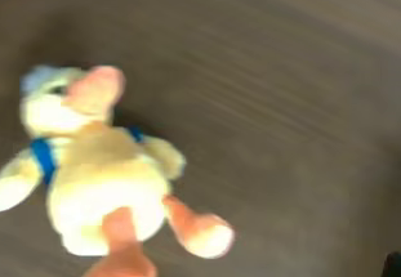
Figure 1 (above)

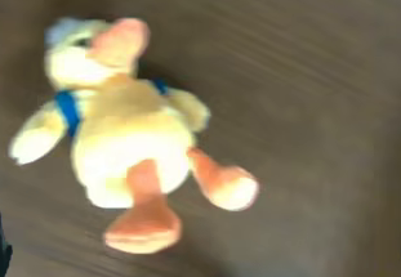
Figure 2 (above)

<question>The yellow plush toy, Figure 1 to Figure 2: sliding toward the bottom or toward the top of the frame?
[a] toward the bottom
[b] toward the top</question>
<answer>[b] toward the top</answer>
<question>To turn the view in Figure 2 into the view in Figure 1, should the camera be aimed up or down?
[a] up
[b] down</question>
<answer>[a] up</answer>
